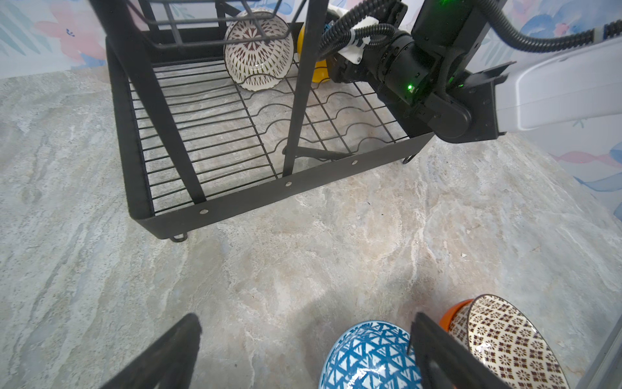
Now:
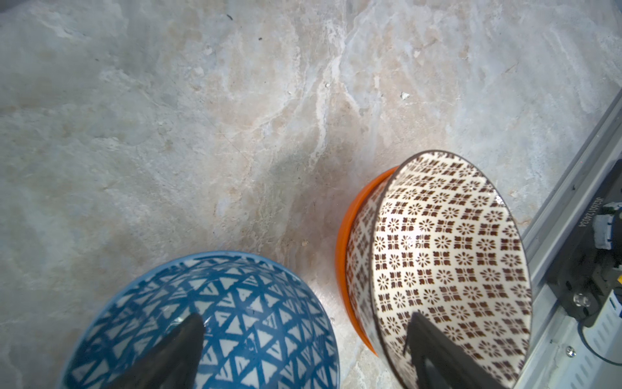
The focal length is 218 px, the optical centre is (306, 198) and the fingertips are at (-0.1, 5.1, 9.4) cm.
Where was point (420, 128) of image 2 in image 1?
[476, 277]
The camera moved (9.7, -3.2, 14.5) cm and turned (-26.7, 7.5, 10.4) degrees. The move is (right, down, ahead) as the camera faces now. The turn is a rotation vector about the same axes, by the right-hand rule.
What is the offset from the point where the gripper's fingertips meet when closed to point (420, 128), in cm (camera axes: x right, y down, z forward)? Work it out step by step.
Match in image 1: (476, 277)
Lens distortion: small, but non-square pixels can throw off triangulation
Depth ≈ 20.2 cm
Right of the camera ≈ 10.6 cm
Down from the camera ≈ -6.1 cm
Offset = (right, down, depth) - fingertips = (10.6, -6.1, 20.2) - (-0.1, 5.1, 9.4) = (10.7, -11.2, 10.8) cm
Is that point where the fingertips would close? no
